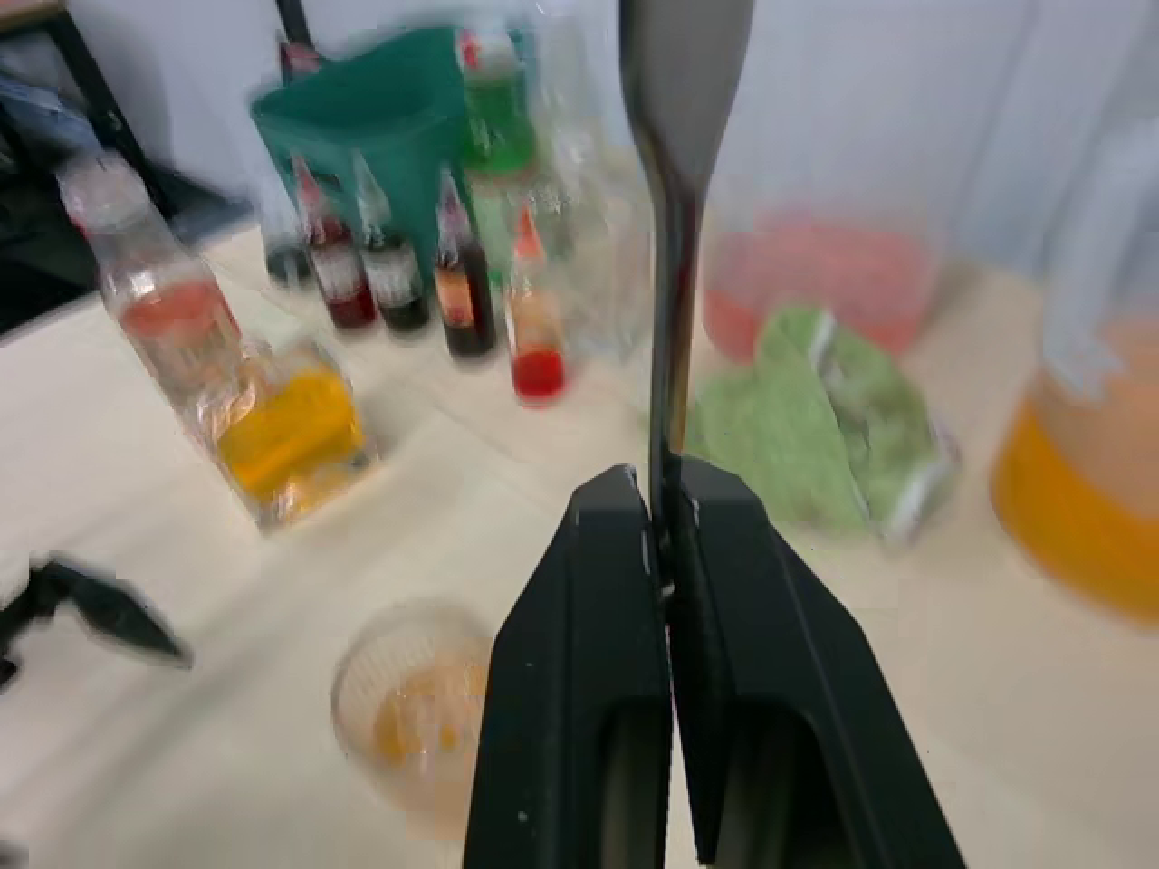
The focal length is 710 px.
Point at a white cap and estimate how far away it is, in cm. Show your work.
Position in the image: (102, 190)
Edges: (84, 155), (119, 225)
Span in the image = √((119 - 84)² + (225 - 155)²) = 78 px
Physical span ≈ 4.3 cm
Distance = focal length × physical span / span in the image = 710 × 4.3 / 78 = 39.1 cm
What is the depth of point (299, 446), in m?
0.426
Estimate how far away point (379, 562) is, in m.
0.428
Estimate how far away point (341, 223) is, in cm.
52.6
